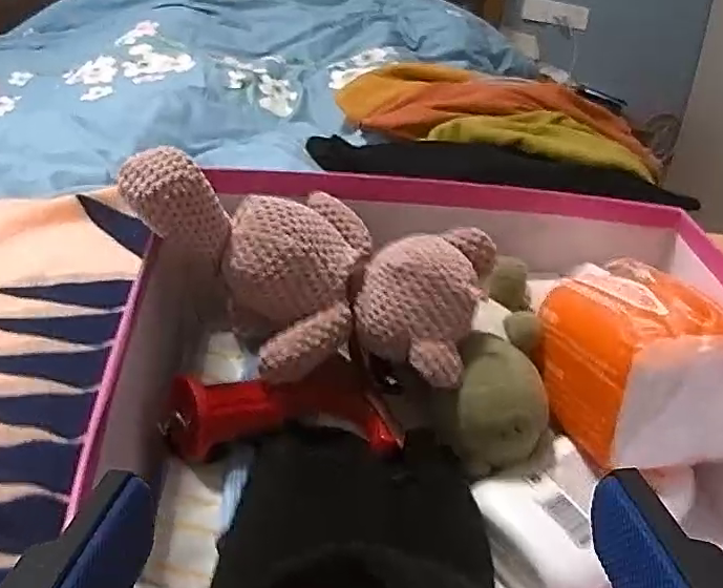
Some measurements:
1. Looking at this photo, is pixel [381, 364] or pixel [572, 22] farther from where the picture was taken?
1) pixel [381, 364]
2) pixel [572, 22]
2) pixel [572, 22]
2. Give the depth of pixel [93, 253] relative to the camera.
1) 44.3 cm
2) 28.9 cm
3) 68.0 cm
1) 44.3 cm
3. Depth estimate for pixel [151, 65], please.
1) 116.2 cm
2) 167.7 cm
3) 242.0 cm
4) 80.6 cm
1) 116.2 cm
